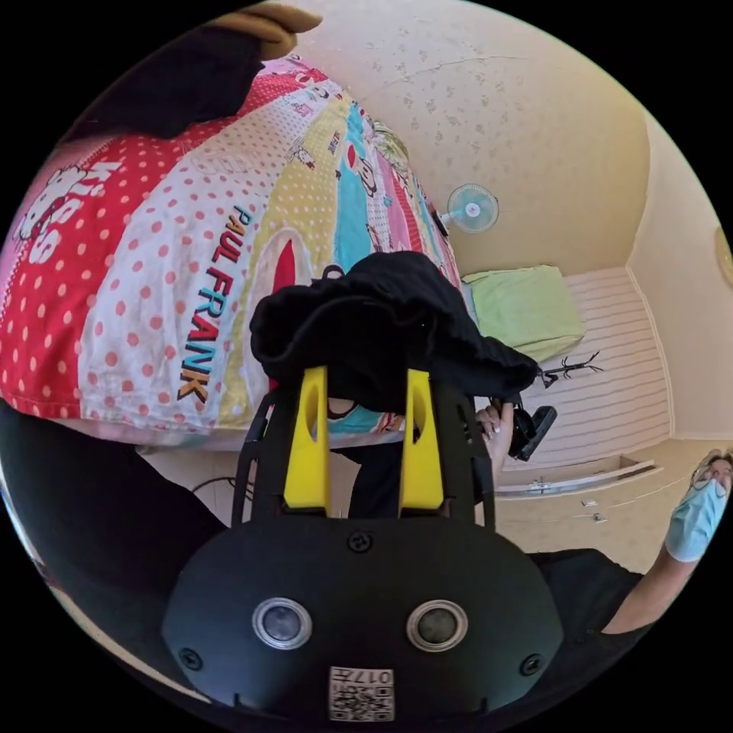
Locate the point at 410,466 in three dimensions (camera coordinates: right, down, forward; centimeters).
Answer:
(1.4, 3.3, 7.2)

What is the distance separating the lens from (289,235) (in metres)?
0.201

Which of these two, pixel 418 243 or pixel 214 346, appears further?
pixel 418 243

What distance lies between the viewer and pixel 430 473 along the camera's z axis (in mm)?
69

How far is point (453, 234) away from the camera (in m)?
1.553

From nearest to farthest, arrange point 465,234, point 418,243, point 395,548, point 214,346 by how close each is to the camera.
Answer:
1. point 395,548
2. point 214,346
3. point 418,243
4. point 465,234

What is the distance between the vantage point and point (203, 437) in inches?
5.70

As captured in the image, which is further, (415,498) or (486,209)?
(486,209)

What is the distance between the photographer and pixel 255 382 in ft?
0.520

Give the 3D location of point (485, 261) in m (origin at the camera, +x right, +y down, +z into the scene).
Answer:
(1.158, -1.133, 1.807)

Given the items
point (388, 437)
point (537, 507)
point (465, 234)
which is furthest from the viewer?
point (465, 234)

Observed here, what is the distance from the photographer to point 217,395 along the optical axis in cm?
13.6

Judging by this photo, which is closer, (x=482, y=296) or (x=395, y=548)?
(x=395, y=548)

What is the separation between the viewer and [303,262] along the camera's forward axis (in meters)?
0.217

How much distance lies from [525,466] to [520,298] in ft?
5.534

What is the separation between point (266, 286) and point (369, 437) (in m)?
0.283

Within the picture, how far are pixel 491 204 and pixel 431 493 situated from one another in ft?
5.334

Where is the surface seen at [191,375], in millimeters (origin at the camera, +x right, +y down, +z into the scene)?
(-124, 1, 118)

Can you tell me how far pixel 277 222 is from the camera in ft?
0.606

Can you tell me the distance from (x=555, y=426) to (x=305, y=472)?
2.517m

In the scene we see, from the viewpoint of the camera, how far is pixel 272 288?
0.579 ft

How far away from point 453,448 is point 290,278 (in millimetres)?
210

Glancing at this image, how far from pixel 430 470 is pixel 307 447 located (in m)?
0.046
